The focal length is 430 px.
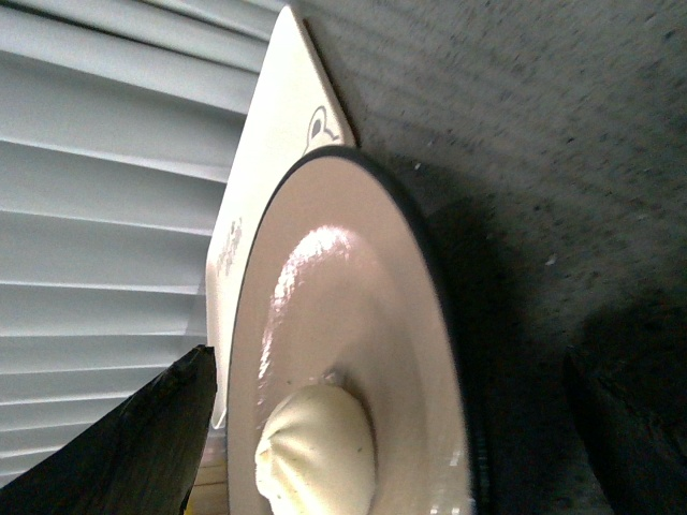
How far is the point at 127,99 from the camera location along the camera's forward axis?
1.682 ft

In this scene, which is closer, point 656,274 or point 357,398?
point 656,274

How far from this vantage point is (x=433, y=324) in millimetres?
106

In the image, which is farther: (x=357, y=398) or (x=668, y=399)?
(x=357, y=398)

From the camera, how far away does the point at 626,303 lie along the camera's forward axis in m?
0.110

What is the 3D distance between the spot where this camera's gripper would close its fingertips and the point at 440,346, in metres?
0.016

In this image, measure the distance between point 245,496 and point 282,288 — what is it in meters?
0.122

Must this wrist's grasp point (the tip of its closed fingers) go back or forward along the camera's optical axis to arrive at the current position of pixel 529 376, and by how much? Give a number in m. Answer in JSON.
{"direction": "forward", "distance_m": 0.033}

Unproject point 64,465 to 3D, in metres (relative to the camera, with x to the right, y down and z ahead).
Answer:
(-0.040, 0.029, 0.061)

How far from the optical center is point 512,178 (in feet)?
0.486

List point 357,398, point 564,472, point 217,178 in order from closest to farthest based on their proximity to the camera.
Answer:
1. point 564,472
2. point 357,398
3. point 217,178

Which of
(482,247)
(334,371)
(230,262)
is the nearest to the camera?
(482,247)

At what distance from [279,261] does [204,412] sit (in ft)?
0.492

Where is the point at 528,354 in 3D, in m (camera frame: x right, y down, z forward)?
(0.059, 0.029, 0.135)

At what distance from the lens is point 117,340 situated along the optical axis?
881 mm

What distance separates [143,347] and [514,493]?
932 millimetres

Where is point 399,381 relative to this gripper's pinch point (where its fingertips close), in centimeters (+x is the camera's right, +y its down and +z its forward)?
(1.3, 2.2, 6.0)

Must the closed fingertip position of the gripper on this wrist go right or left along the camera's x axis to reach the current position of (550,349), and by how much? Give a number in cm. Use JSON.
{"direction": "right", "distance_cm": 5.4}

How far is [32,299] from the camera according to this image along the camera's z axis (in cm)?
72.6

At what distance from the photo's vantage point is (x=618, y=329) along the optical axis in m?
0.111

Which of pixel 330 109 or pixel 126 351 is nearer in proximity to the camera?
pixel 330 109

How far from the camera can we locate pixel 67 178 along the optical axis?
0.567m

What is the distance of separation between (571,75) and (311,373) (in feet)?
0.588

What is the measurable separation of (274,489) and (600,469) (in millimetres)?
113

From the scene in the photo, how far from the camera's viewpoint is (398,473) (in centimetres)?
15.2

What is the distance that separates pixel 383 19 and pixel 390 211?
17.2cm

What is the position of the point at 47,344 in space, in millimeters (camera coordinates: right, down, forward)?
(-580, 161, 829)
